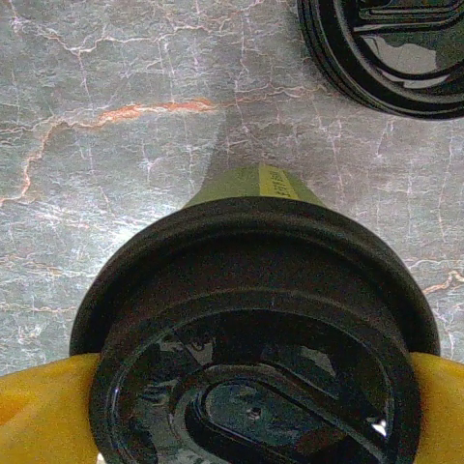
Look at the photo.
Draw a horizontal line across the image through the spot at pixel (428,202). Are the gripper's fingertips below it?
Yes
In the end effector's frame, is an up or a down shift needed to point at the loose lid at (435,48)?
Up
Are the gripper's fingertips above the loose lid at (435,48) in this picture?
No
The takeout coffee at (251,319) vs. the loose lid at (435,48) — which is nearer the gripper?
The takeout coffee
